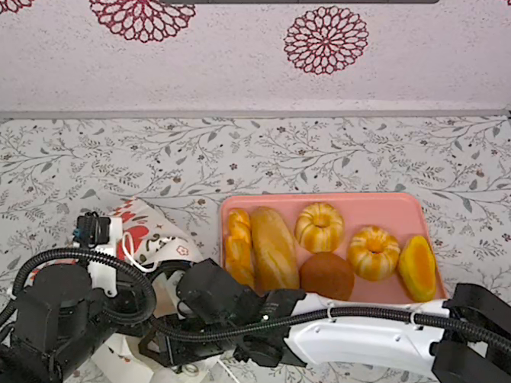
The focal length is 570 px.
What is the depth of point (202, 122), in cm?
123.8
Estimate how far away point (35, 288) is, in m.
0.541
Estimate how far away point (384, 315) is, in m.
0.551
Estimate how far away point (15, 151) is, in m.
1.184
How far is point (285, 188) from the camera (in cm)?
112.0
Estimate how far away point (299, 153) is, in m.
1.182
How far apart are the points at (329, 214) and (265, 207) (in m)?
0.120
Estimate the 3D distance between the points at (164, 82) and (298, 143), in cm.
31.7
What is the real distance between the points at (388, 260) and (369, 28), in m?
0.467
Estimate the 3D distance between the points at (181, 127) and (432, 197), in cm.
53.4
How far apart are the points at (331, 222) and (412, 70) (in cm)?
41.5
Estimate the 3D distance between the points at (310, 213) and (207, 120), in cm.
34.2
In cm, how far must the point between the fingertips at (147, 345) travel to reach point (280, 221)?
33.3
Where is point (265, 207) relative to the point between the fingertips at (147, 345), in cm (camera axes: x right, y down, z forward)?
18.6, -18.8, 23.0
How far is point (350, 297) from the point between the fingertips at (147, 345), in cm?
35.3
